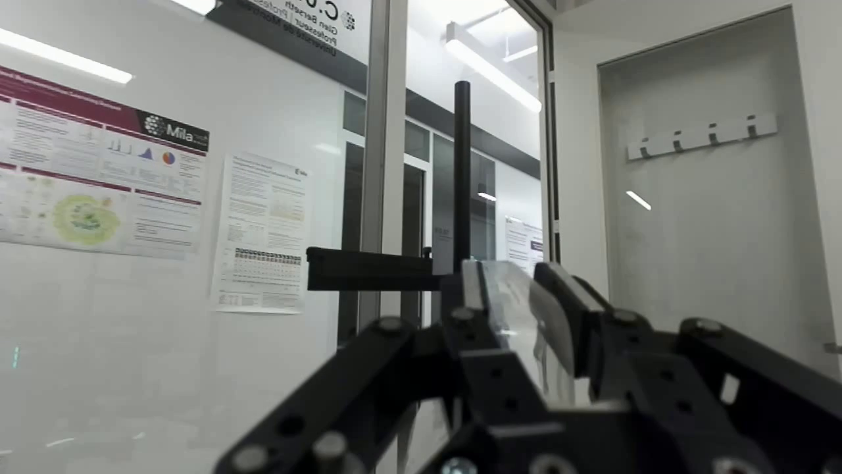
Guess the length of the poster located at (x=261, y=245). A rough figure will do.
about 0.8 m
